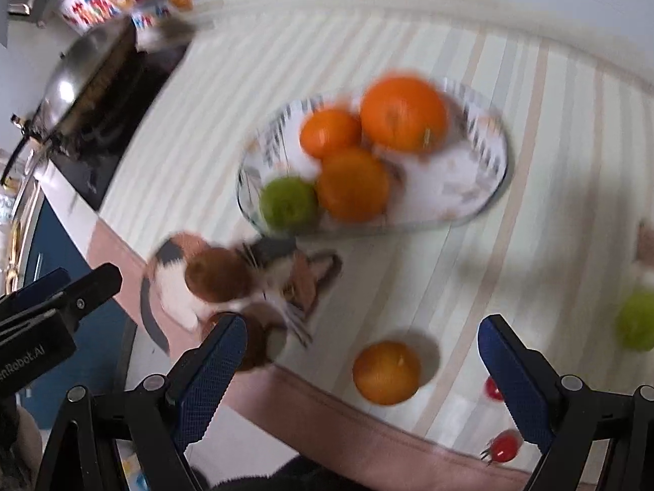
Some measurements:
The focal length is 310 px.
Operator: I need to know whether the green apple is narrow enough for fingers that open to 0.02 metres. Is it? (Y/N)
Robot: N
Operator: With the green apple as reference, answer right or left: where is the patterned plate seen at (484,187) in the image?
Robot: right
